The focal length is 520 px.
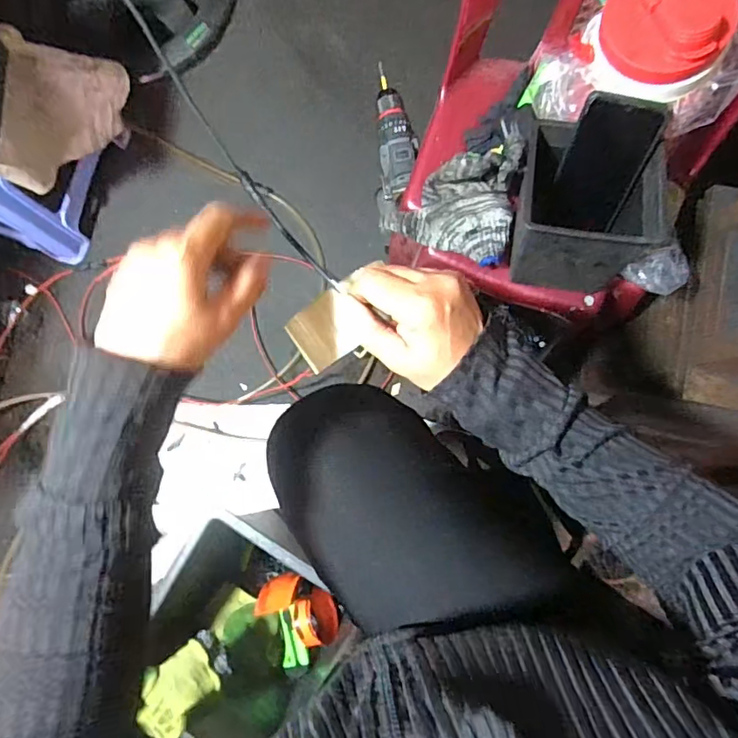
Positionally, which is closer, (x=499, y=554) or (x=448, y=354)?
(x=448, y=354)

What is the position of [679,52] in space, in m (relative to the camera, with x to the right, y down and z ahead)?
(0.266, -0.270, 0.447)

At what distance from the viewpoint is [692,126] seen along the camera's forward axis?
0.50 metres

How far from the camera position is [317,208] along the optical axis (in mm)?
1102

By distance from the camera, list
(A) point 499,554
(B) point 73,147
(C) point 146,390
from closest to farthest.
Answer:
(C) point 146,390
(A) point 499,554
(B) point 73,147

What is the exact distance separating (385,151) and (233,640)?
0.76 metres

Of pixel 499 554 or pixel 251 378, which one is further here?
pixel 251 378

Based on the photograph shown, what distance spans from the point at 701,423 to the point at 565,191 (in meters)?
0.34

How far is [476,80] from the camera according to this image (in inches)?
25.82

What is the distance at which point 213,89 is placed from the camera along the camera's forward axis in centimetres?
102.2

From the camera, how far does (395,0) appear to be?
103.4cm

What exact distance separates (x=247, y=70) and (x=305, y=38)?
129mm

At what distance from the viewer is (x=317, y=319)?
0.40m

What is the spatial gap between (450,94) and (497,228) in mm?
192

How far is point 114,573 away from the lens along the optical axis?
0.936 ft

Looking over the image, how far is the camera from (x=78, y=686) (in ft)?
0.91

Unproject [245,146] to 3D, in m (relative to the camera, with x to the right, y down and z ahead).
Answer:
(-0.254, -0.456, 1.073)

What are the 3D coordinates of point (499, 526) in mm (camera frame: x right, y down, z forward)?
(107, 130, 430)

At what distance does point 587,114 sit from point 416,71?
59.6 cm

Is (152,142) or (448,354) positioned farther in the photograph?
(152,142)

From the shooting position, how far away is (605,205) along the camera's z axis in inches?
22.02

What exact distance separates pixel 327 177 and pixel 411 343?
2.756ft

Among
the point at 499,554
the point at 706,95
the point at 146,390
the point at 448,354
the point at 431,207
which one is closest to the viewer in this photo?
the point at 146,390
